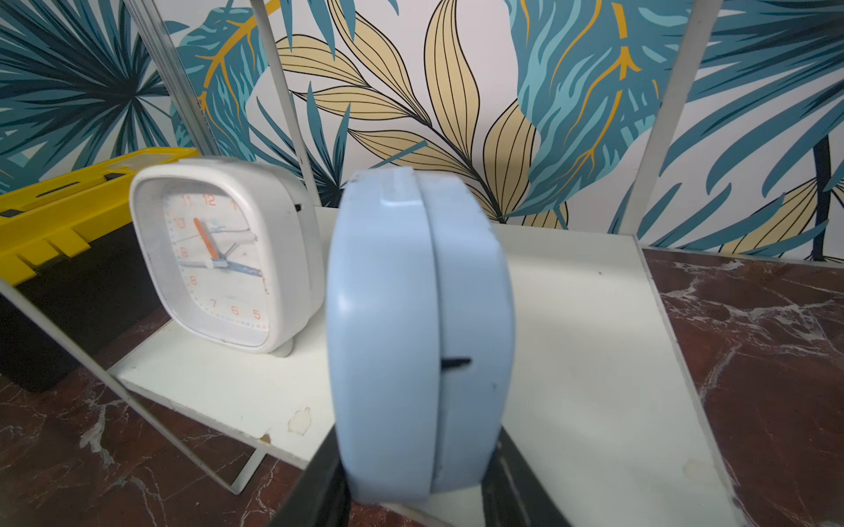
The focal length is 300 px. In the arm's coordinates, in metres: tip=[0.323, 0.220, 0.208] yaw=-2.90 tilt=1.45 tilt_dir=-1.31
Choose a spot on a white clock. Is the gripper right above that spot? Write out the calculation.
White clock: at (224, 216)
Spot straight below the gripper: (416, 428)
Gap right in the image ≈ -0.091 m
Gap up in the image ≈ 0.078 m
Image right, in the arm's axes = (cos(yaw), sin(yaw)) = (cos(-2.90), sin(-2.90)) = (-0.971, -0.239)
Image up, in the arm's axes = (-sin(yaw), cos(yaw)) = (0.239, -0.971)
Move = gap right · image right + gap up · image up = -0.091 · (-0.971, -0.239) + 0.078 · (0.239, -0.971) = (0.107, -0.054) m
New position = tip + move = (0.323, 0.220) + (0.107, -0.054) = (0.430, 0.166) m
Distance to move = √(0.107² + (-0.054)²) = 0.120 m
Lined up (within 0.02 m)? 0.120 ≥ 0.02, so no
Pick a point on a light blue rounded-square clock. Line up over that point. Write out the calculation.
Light blue rounded-square clock: at (417, 293)
Spot straight below the gripper: (416, 428)
Gap right in the image ≈ 0.005 m
Gap up in the image ≈ -0.008 m (measured in the arm's xy plane; from this camera angle, the point appears above the landing spot)
Image right, in the arm's axes = (cos(yaw), sin(yaw)) = (cos(-2.90), sin(-2.90)) = (-0.971, -0.239)
Image up, in the arm's axes = (-sin(yaw), cos(yaw)) = (0.239, -0.971)
Move = gap right · image right + gap up · image up = 0.005 · (-0.971, -0.239) + (-0.008) · (0.239, -0.971) = (-0.007, 0.007) m
New position = tip + move = (0.323, 0.220) + (-0.007, 0.007) = (0.316, 0.227) m
Distance to move = √((-0.007)² + 0.007²) = 0.010 m
Lined up already (within 0.02 m)? 0.010 < 0.02, so yes
